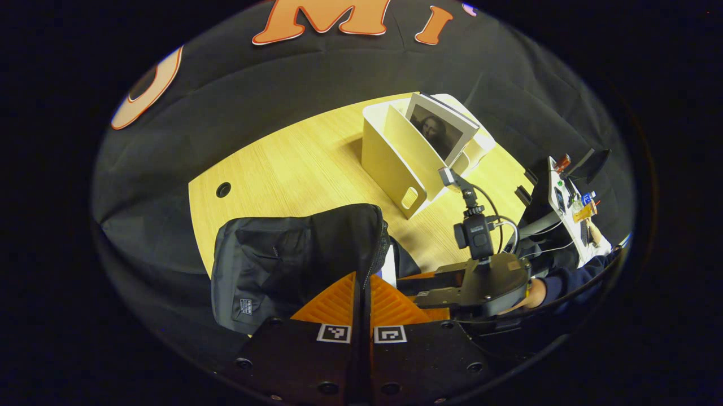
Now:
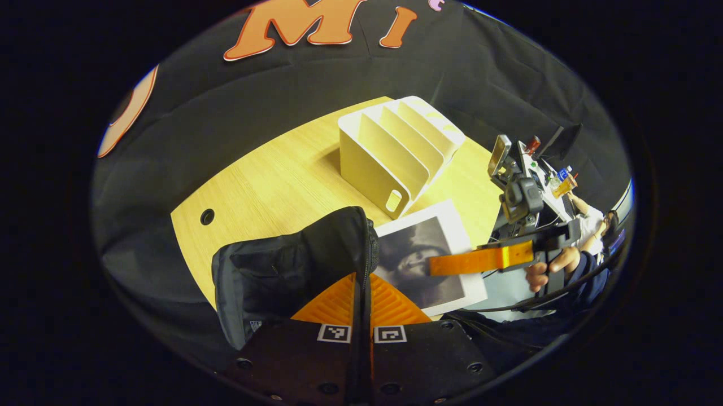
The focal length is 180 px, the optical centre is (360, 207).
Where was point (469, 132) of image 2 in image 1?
[499, 139]
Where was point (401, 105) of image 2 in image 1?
[433, 102]
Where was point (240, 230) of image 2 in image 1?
[253, 207]
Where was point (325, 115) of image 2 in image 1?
[354, 103]
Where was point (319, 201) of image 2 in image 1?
[335, 187]
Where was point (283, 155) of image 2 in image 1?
[308, 139]
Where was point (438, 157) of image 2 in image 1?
[463, 160]
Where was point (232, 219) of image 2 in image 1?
[247, 195]
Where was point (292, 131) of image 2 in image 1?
[320, 116]
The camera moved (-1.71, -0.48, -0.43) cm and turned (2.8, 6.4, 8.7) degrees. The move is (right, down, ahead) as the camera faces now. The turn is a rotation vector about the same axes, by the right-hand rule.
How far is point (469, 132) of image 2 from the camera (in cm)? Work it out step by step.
In image 1: (499, 139)
Lens distortion: too large to triangulate
Depth by eye ≈ 86.8 cm
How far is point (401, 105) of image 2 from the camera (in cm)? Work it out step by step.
In image 1: (433, 102)
Lens distortion: too large to triangulate
Depth by eye ≈ 49.4 cm
